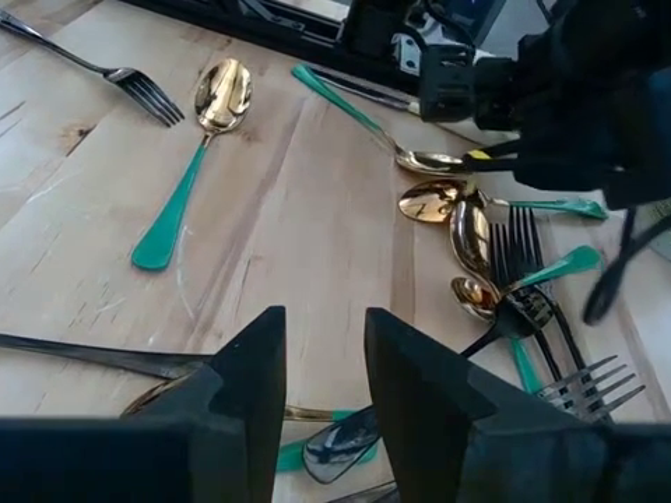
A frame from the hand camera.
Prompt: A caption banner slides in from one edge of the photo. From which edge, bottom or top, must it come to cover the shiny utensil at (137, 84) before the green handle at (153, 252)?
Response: top

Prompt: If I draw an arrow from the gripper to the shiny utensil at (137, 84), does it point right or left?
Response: left

